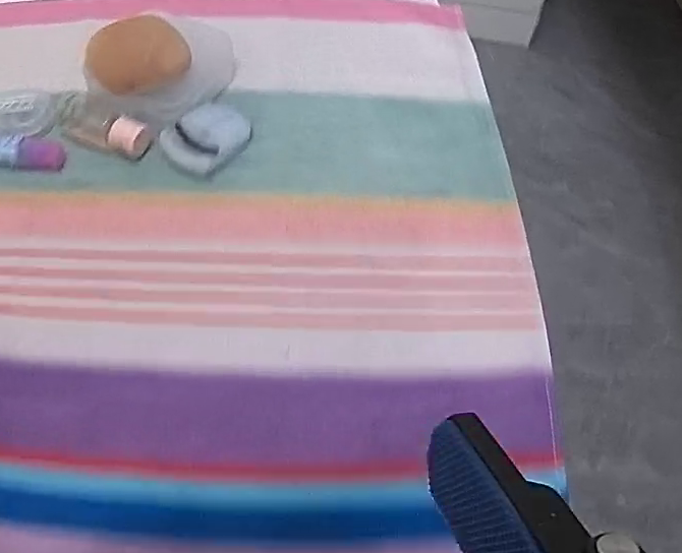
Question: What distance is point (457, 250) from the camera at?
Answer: 36 centimetres

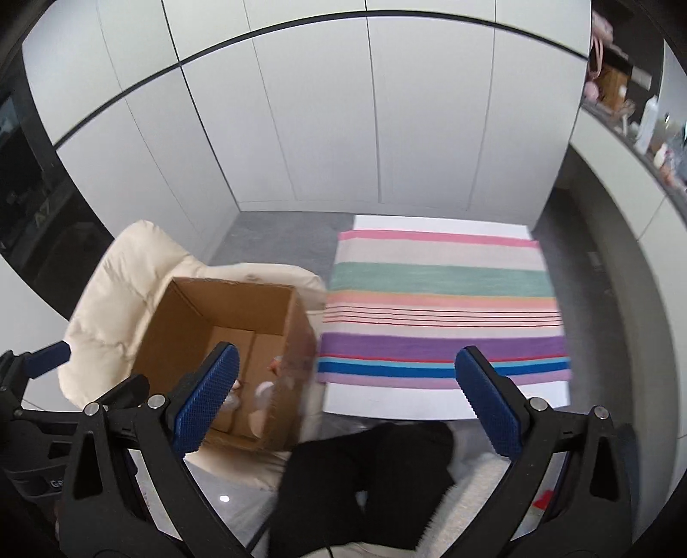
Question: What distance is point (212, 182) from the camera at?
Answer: 129 centimetres

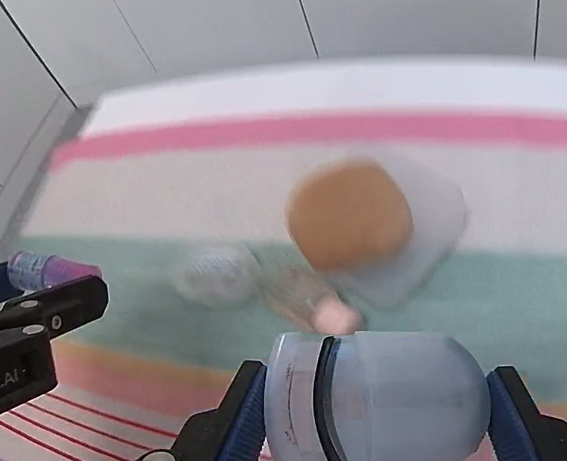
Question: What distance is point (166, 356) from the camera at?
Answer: 28 centimetres

